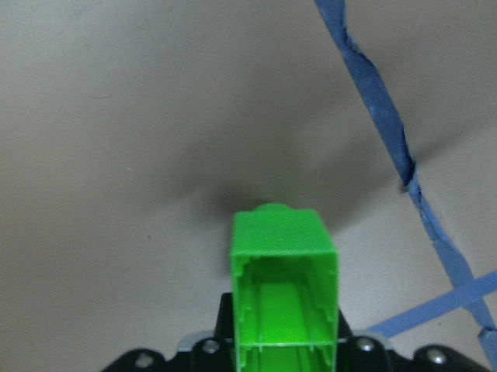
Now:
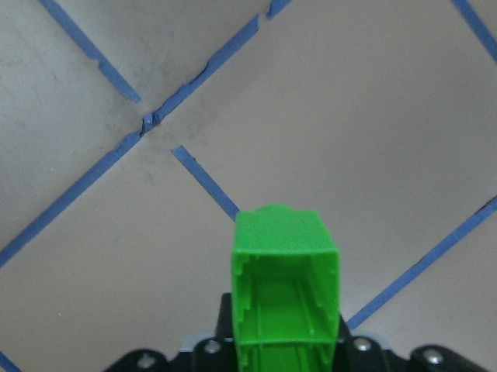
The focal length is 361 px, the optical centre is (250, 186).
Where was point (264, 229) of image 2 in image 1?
moved
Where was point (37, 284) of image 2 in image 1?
out of view
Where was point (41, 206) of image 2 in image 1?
out of view
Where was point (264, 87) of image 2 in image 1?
out of view
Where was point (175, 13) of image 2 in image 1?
out of view
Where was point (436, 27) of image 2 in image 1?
out of view
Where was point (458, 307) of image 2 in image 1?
out of view
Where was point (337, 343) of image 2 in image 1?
on the gripper
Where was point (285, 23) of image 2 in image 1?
out of view
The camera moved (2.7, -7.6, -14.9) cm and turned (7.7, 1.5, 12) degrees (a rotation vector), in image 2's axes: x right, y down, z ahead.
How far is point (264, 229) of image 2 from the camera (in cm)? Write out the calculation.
Match in image 1: it moved, so can't triangulate
Estimated depth: about 14.7 cm
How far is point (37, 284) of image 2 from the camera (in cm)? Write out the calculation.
Match in image 1: out of view, so can't triangulate
Estimated depth: about 30.3 cm
